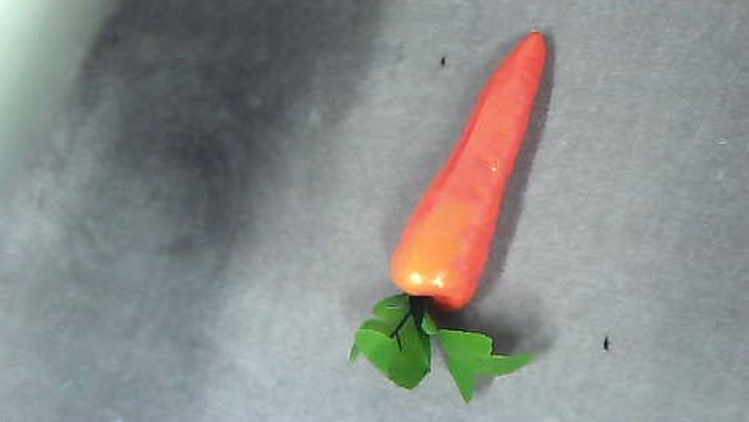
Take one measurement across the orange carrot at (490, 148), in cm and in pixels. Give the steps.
Actual span ≈ 13.8 cm
Endpoints: (423, 296), (541, 36)
Span in pixels = √((541 − 423)² + (296 − 36)²) = 286 px
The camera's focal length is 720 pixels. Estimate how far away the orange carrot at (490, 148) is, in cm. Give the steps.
Distance = focal length × actual span / span in pixels = 720 × 13.8 / 286 = 34.7 cm
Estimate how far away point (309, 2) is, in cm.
40.6
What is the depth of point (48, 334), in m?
0.436
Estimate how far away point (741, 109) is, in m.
0.321
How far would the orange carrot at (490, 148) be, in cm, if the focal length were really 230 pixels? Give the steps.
Distance = focal length × actual span / span in pixels = 230 × 13.8 / 286 = 11.1 cm
